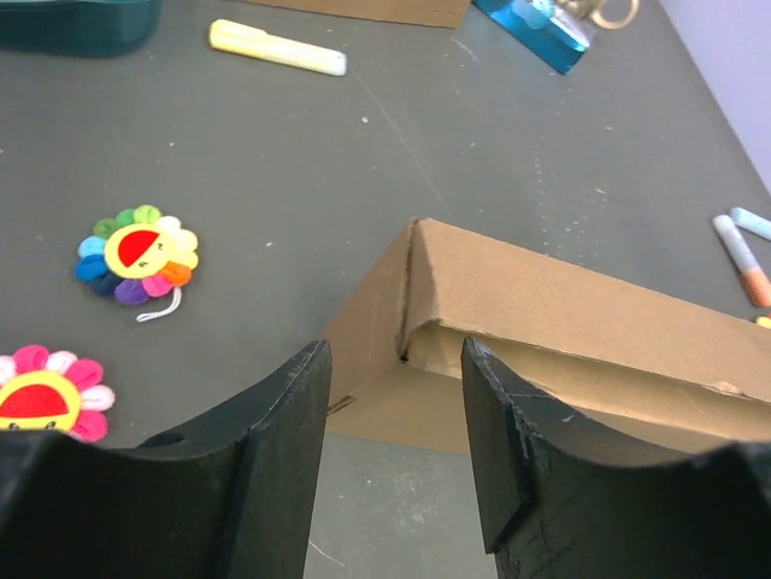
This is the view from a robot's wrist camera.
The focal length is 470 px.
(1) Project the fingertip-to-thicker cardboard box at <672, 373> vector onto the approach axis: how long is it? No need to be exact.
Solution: 7 mm
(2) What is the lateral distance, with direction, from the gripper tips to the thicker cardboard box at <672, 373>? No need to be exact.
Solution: right by 103 mm
